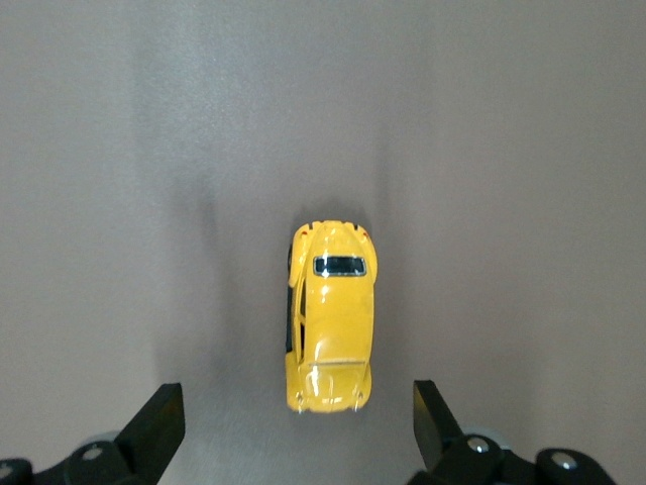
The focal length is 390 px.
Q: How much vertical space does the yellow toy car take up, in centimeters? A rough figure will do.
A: It stands 3 centimeters high.
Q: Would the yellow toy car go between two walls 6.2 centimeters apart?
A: Yes.
